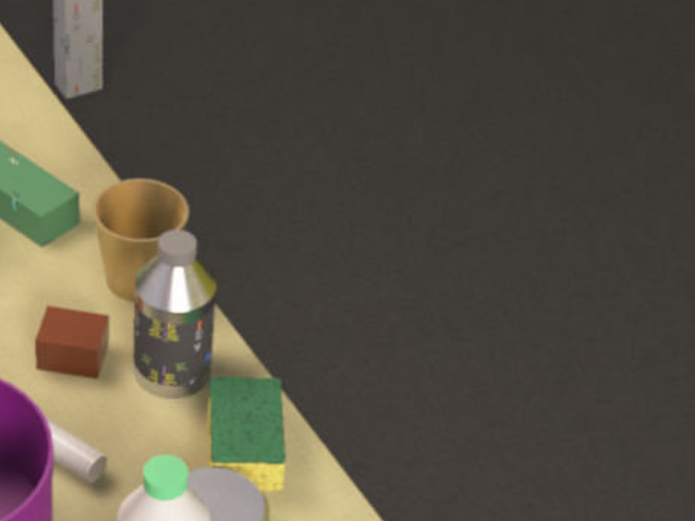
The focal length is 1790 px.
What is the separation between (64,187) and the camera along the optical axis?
63.00 inches

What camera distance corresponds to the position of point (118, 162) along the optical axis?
2.86m

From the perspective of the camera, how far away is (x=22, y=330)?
1.51 m

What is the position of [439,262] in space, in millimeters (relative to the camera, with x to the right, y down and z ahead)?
(140, 3, 2759)

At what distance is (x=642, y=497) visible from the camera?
2444 mm

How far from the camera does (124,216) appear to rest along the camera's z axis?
156.3cm

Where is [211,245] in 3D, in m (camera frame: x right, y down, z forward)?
(-0.208, -0.024, 2.737)

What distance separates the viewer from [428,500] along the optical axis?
240.1 cm

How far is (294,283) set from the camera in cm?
269.2

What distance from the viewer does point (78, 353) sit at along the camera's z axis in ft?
4.80

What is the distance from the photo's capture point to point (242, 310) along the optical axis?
263.7cm
